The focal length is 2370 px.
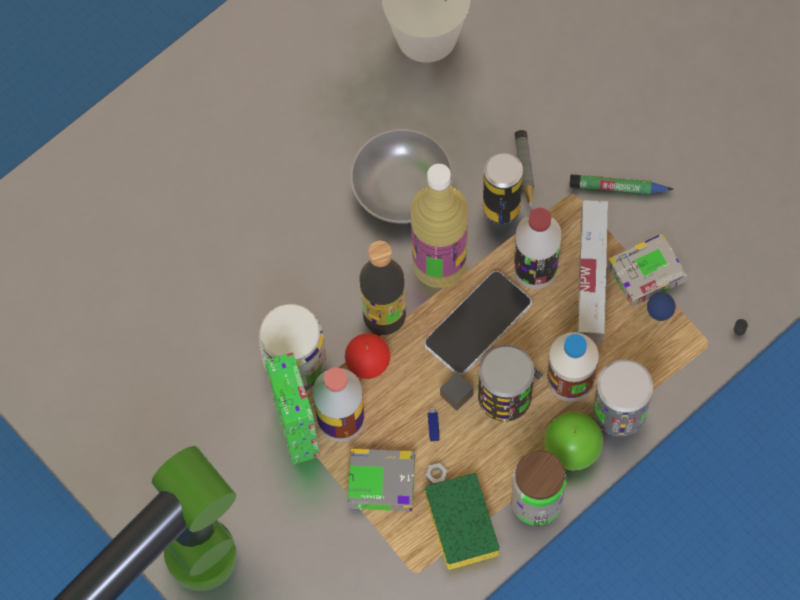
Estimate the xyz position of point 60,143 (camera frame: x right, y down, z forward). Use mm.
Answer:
(-488, -225, 3411)

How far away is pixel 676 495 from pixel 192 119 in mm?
1092

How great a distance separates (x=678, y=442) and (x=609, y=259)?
75.9cm

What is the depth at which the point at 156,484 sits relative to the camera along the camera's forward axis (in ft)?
9.598

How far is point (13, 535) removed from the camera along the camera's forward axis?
3.940 meters

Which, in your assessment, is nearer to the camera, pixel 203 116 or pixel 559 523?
pixel 559 523

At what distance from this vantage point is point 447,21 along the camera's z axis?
10.968 feet

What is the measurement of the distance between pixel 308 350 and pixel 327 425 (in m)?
0.105

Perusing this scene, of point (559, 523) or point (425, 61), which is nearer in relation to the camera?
point (559, 523)

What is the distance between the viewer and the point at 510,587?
3892 mm

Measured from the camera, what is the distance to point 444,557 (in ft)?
10.380

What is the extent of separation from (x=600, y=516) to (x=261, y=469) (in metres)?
0.887

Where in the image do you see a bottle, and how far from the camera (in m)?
[439, 230], 3.137 m

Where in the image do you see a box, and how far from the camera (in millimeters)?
(381, 479), 3189 millimeters

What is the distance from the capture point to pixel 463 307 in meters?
3.298

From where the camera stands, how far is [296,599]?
10.366 ft

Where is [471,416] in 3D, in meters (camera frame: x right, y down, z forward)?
(0.098, 0.159, 3.248)

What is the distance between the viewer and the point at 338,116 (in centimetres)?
341.8
